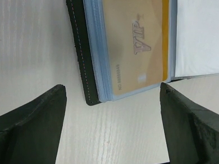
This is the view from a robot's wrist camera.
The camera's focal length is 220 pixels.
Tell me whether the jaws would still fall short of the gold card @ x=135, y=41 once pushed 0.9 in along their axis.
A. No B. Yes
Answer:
B. Yes
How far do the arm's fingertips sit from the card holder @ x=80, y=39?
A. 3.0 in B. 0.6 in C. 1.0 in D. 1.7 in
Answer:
D. 1.7 in
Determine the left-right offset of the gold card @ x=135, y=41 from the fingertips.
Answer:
Right: 0.7 in
